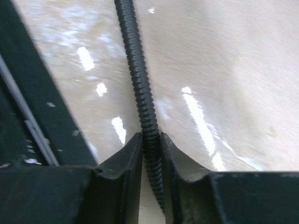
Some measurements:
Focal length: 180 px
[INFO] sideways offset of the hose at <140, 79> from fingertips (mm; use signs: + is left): 8
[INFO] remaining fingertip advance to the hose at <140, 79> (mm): 26
